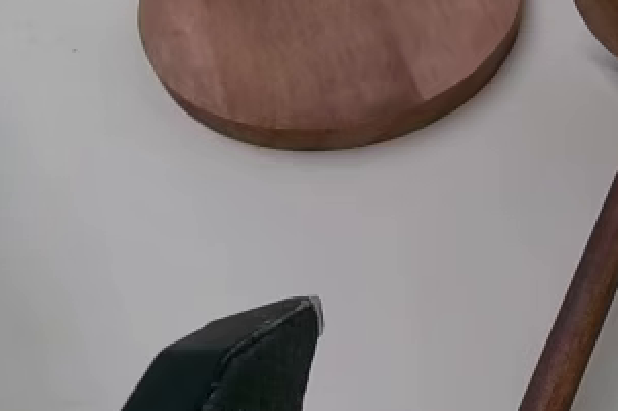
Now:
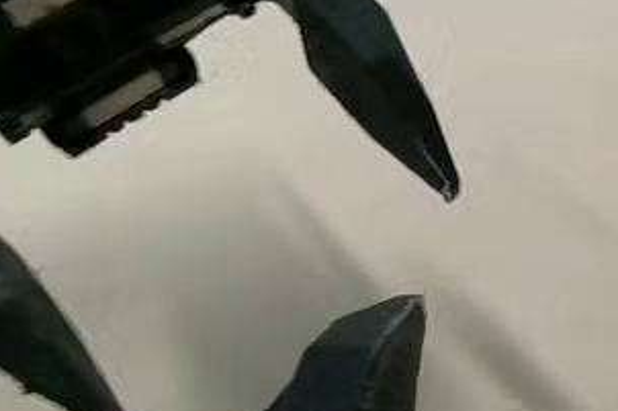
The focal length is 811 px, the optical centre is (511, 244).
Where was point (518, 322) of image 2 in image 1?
out of view
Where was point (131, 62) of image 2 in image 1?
out of view
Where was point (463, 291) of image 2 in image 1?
out of view
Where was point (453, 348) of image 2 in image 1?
out of view
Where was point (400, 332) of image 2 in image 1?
on the gripper
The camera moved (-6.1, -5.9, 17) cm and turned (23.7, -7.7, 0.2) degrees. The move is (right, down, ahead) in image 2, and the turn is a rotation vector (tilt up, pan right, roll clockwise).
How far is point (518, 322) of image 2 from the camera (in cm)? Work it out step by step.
In image 1: out of view, so can't triangulate
Estimated depth ≈ 26.3 cm
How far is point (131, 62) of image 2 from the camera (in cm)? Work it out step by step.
In image 1: out of view, so can't triangulate
Estimated depth ≈ 17.8 cm
